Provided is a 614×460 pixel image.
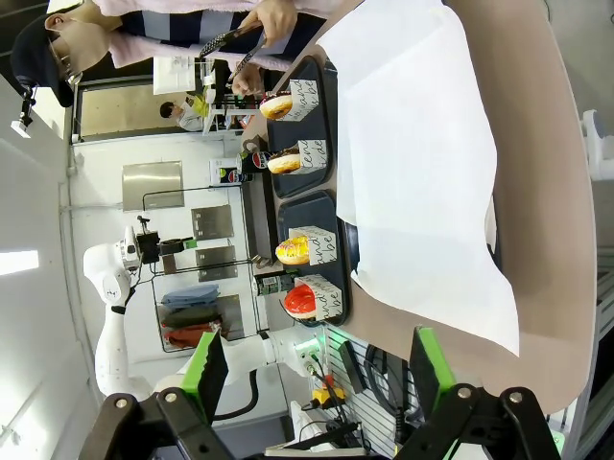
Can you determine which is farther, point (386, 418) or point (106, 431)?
point (386, 418)

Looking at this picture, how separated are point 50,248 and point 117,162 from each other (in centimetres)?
89.8

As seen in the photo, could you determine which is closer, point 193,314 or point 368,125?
point 368,125

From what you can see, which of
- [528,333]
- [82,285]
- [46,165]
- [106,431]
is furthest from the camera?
[82,285]

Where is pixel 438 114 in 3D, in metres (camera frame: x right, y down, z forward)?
(0.146, -0.136, 0.352)

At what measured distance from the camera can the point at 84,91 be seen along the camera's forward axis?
247.1cm

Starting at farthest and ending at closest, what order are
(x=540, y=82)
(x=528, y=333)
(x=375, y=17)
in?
1. (x=375, y=17)
2. (x=528, y=333)
3. (x=540, y=82)

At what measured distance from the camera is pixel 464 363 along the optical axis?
369 millimetres

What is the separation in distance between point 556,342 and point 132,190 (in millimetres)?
2812

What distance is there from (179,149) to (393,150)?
8.459 ft

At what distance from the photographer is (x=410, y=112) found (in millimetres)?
397

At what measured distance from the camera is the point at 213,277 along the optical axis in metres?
2.770

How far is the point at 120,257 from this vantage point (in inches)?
34.10

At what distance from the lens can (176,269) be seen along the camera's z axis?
8.739ft

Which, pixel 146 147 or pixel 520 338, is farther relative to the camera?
pixel 146 147

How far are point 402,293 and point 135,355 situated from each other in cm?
272.7

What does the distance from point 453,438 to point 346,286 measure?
0.552m

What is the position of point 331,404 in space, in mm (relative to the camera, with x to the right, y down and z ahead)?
(76, 542, 1028)

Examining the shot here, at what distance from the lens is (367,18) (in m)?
0.415

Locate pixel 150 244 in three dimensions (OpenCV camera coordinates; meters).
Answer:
(-0.442, 0.023, 0.907)

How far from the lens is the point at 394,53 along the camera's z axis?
40.0 centimetres

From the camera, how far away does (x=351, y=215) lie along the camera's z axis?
53.8cm

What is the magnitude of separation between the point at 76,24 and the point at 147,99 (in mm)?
2463
